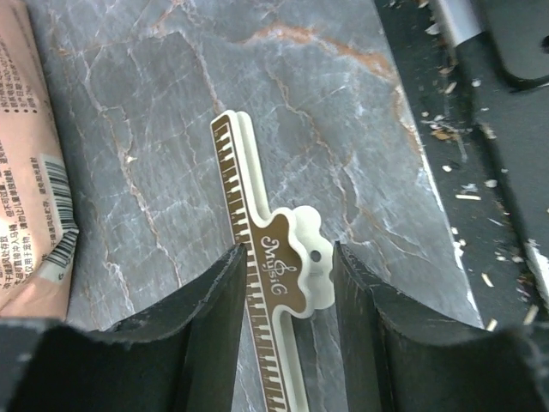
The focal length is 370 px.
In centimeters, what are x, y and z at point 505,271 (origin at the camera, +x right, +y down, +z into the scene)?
(8.8, 2.5, 13.5)

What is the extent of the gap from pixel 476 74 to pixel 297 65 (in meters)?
0.076

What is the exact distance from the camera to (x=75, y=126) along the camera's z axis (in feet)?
0.788

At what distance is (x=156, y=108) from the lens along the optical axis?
0.209 metres

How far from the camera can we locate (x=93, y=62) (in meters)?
0.234

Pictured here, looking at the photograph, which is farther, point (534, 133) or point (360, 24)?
point (360, 24)

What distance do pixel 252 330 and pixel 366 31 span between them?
0.143m

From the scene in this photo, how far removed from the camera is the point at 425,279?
14.5cm

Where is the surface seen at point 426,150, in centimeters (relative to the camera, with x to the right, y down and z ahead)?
(6.3, -2.3, 14.9)

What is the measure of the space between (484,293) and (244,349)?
0.112 metres

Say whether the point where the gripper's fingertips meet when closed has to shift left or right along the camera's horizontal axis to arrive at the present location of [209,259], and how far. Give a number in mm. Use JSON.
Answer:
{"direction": "left", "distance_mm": 40}

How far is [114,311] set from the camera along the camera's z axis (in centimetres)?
22.4

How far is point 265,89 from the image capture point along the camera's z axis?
17.8cm

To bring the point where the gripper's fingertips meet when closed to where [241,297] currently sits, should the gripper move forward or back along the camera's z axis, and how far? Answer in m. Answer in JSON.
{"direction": "back", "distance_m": 0.027}

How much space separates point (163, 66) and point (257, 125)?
0.071 meters

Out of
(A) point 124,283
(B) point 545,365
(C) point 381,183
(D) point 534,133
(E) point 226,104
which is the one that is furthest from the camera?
(A) point 124,283

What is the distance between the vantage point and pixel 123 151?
22.1cm

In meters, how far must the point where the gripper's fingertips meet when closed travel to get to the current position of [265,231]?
0.018

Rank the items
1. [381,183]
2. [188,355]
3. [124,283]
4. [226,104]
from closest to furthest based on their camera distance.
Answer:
[188,355] → [381,183] → [226,104] → [124,283]

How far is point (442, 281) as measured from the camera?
0.142m

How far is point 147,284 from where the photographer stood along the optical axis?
21.2cm

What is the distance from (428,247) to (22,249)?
189mm

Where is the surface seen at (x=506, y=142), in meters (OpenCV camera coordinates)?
(0.085, -0.023, 0.130)

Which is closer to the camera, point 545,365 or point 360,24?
point 545,365

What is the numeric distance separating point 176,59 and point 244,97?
0.166ft

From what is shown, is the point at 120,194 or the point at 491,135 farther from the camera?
the point at 120,194

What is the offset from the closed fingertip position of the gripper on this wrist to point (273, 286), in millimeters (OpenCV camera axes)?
(-7, 16, 11)
